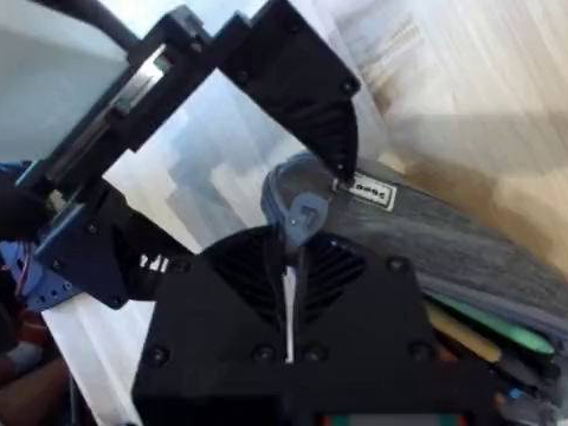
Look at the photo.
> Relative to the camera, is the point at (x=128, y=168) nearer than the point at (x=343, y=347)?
No
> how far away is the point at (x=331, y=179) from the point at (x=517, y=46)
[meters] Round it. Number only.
0.15
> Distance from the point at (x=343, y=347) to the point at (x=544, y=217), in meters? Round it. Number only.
0.23
